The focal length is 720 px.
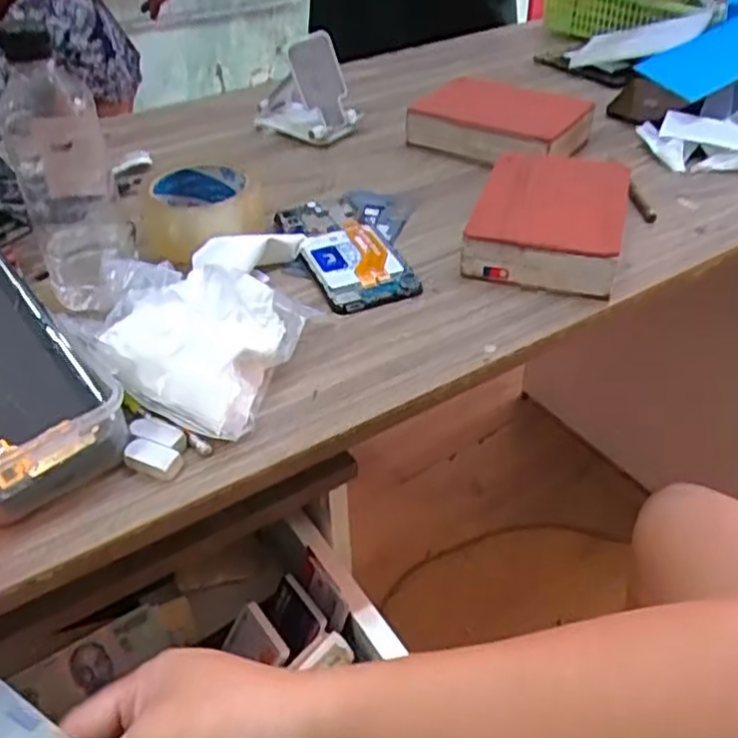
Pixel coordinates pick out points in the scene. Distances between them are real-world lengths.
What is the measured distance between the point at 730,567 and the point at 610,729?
33.6 cm

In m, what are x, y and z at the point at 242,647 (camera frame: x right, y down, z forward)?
(-0.093, 0.206, 0.534)

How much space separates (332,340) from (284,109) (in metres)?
0.429

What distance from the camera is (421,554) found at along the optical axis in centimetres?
123.6

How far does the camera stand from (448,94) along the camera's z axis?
70.5cm

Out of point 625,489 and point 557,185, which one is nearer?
point 557,185

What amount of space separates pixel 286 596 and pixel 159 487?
188 millimetres

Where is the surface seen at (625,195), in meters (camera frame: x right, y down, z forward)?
(0.227, -0.153, 0.639)

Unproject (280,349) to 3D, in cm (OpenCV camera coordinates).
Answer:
(-5.7, -1.3, 46.7)

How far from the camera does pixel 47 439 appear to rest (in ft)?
1.263

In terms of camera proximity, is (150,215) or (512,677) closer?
(512,677)

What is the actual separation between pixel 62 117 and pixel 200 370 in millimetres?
192

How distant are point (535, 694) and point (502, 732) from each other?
0.024 metres

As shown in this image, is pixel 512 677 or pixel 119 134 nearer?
pixel 512 677

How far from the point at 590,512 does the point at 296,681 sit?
102.0 cm

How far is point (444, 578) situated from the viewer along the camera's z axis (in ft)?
3.789

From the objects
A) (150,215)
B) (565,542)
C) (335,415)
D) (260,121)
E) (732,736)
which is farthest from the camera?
(565,542)

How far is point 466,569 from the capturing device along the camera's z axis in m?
1.164

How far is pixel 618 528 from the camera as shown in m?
1.243

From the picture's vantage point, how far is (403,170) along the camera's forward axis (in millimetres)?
707

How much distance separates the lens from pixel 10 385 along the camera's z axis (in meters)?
0.404

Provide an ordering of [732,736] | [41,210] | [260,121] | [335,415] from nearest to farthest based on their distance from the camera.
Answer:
[732,736] → [335,415] → [41,210] → [260,121]

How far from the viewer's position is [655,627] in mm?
355
